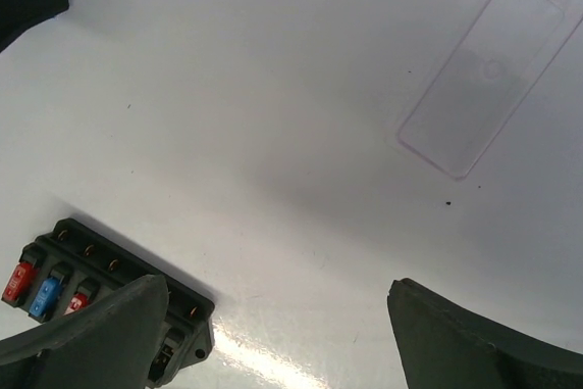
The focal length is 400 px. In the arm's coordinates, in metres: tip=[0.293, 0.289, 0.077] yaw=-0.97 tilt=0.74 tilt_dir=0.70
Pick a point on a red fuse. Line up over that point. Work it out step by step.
Red fuse: at (22, 276)
Going straight down, the gripper lands at: (285, 255)
Offset right in the picture ≈ -0.119 m
Offset up in the picture ≈ -0.006 m
Picture right, in the arm's axes = (cos(yaw), sin(yaw)) = (cos(-0.97), sin(-0.97)) = (0.565, -0.825)
Picture up, in the arm's axes = (-sin(yaw), cos(yaw)) = (0.825, 0.565)
Move = offset right × picture right + offset up × picture up = -0.119 × (0.565, -0.825) + (-0.006) × (0.825, 0.565) = (-0.072, 0.095) m
Target = tip + move = (0.293, 0.289) + (-0.072, 0.095) = (0.221, 0.384) m
Length of the move = √((-0.072)² + 0.095²) = 0.119 m
Lined up before the move (within 0.02 m)? 0.119 ≥ 0.02, so no
